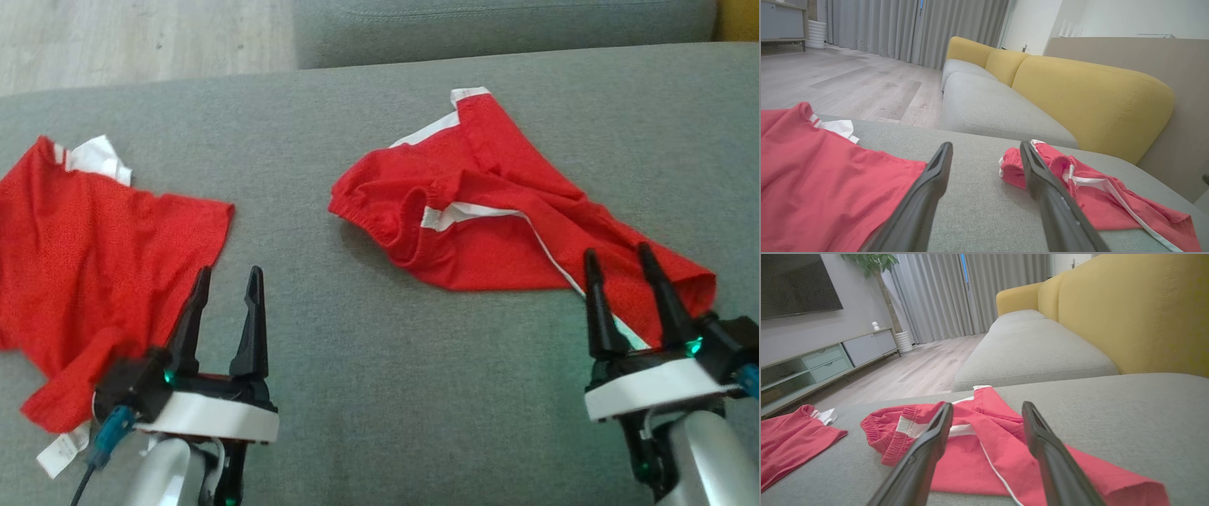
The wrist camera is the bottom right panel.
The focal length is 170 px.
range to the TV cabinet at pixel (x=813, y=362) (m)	1.67
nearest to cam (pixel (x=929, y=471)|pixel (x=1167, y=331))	pixel (x=929, y=471)
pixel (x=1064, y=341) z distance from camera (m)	0.71
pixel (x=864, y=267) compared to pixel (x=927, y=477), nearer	pixel (x=927, y=477)
